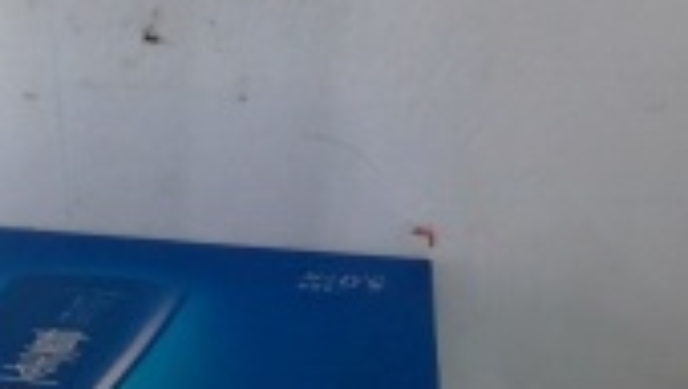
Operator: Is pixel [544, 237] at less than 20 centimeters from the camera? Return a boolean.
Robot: false
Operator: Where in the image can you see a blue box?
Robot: [216, 378]
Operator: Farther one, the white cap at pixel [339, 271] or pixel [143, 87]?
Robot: I can't see the white cap here.
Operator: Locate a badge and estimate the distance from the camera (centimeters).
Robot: I can't find the badge in this picture.
